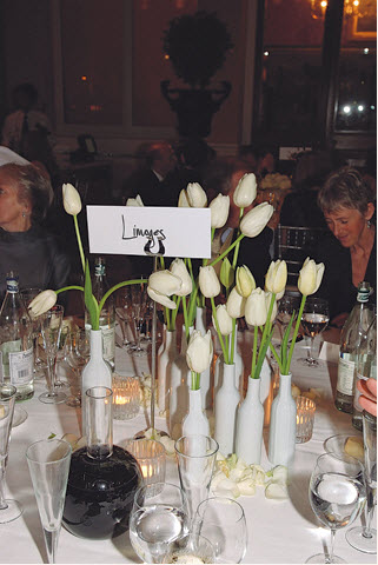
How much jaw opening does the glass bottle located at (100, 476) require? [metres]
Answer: 0.12 meters
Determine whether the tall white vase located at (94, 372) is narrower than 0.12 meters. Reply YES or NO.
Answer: YES
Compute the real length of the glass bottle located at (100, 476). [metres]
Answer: 0.25 meters
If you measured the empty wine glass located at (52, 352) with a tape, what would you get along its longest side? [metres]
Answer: 0.21 meters
